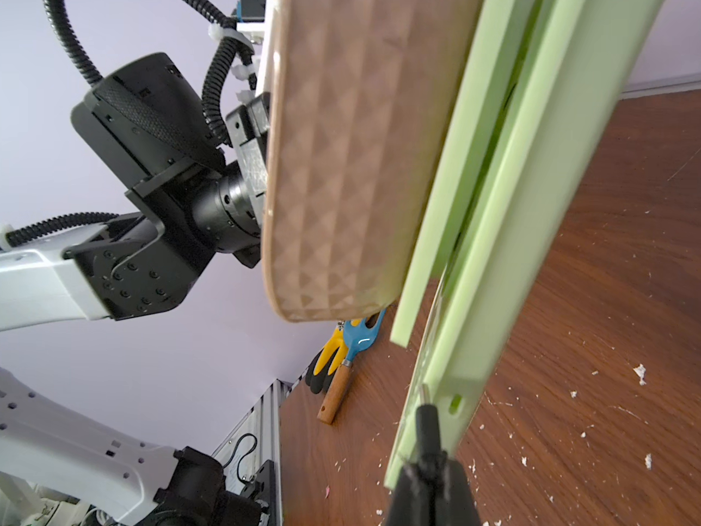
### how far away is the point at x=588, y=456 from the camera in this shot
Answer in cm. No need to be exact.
Approx. 23 centimeters.

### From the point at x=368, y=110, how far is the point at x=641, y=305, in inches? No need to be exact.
Approx. 12 inches.

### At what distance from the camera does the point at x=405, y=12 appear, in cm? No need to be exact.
Approx. 7 centimeters.

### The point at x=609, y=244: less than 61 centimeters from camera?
Yes.

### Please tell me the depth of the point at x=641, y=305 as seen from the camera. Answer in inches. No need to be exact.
Approx. 10 inches.

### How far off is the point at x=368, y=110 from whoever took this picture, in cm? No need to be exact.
Approx. 8 centimeters.

